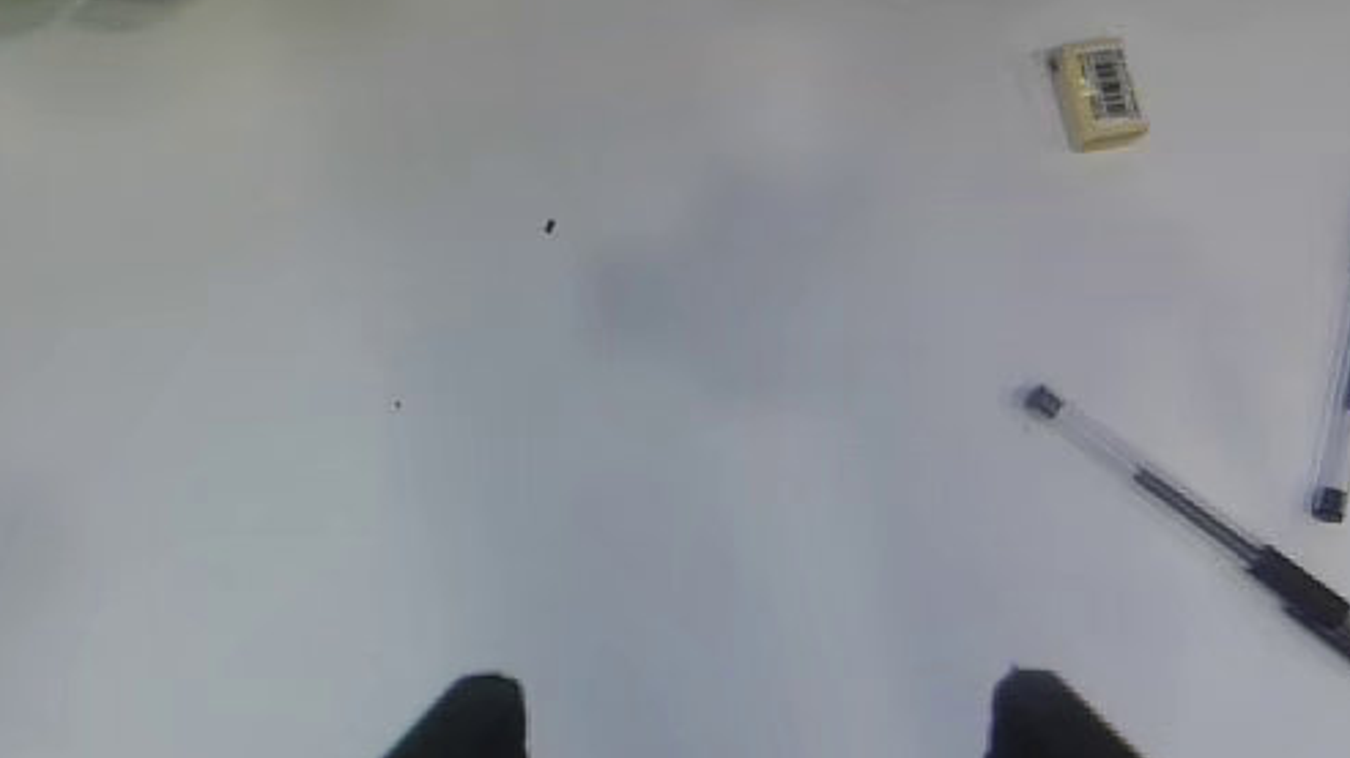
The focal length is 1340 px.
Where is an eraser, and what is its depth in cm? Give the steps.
Location: (1096, 94)
Endpoints: (1077, 42), (1112, 146)
Size in pixels = √((1112 - 1077)² + (146 - 42)²) = 110 px
Actual size ≈ 3.5 cm
Distance = focal length × actual size / size in pixels = 1340 × 3.5 / 110 = 42.6 cm
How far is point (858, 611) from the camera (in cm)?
37.5
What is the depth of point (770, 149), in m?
0.402
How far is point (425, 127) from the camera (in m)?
0.380
